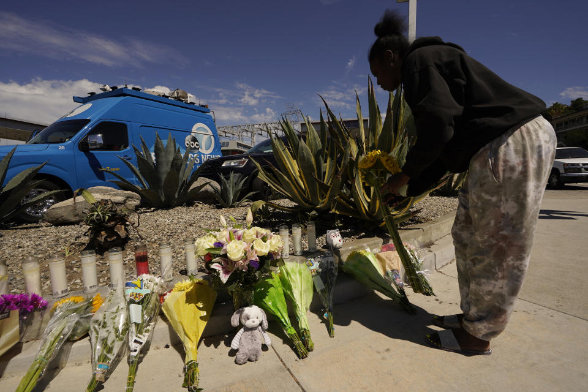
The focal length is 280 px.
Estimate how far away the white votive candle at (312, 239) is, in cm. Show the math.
Endpoints: (310, 221), (312, 252)
True span ≈ 27.3 cm
Apparent span = √((312 − 310)² + (252 − 221)²) = 31 px
Depth = focal length × true span / apparent span = 280 × 27.3 / 31 = 246.6 cm
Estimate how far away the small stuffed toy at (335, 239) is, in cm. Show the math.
Endpoints: (334, 229), (334, 249)
True span ≈ 17.2 cm
Apparent span = 249 − 229 = 20 px
Depth = focal length × true span / apparent span = 280 × 17.2 / 20 = 240.8 cm
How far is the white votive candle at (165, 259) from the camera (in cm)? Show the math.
Endpoints: (165, 241), (166, 281)
True span ≈ 27.5 cm
Apparent span = √((166 − 165)² + (281 − 241)²) = 40 px
Depth = focal length × true span / apparent span = 280 × 27.5 / 40 = 192.5 cm
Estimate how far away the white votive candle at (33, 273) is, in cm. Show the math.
Endpoints: (30, 256), (34, 293)
True span ≈ 22.6 cm
Apparent span = √((34 − 30)² + (293 − 256)²) = 37 px
Depth = focal length × true span / apparent span = 280 × 22.6 / 37 = 171.0 cm
